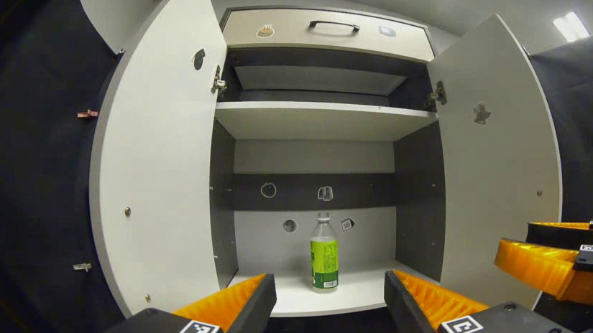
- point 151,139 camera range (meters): 0.214
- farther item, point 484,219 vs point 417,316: point 484,219
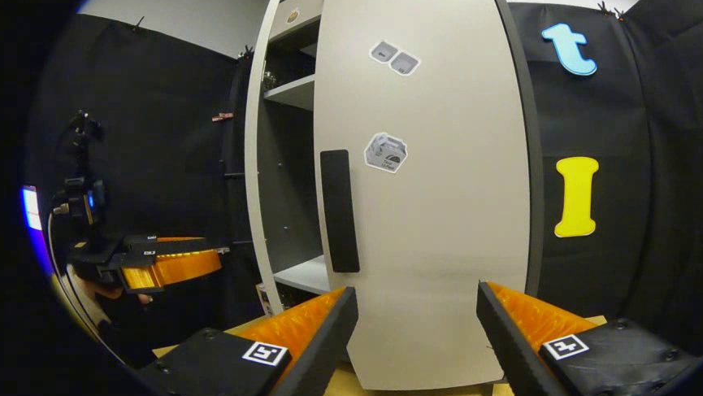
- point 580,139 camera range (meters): 0.578
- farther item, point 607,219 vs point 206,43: point 206,43
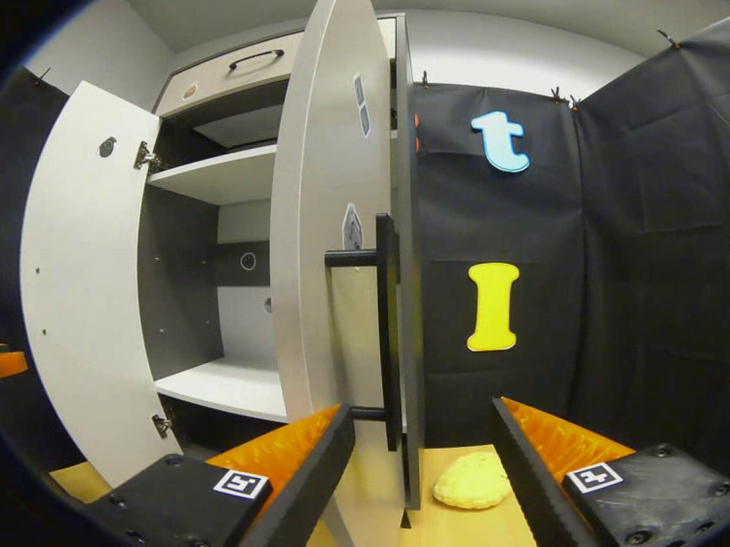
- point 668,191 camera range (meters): 0.482
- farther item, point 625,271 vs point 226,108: point 625,271
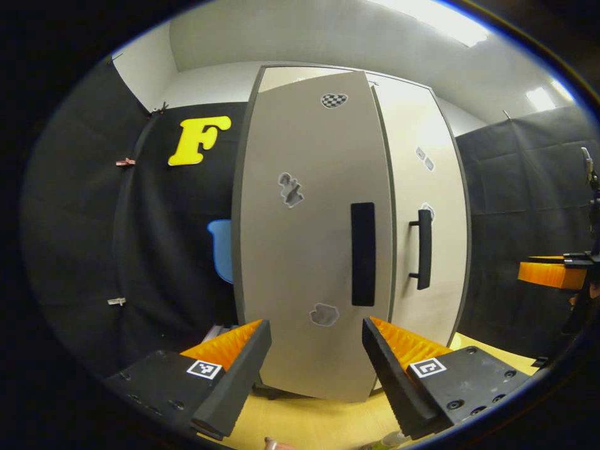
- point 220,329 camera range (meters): 0.554
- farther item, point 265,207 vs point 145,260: point 145,260
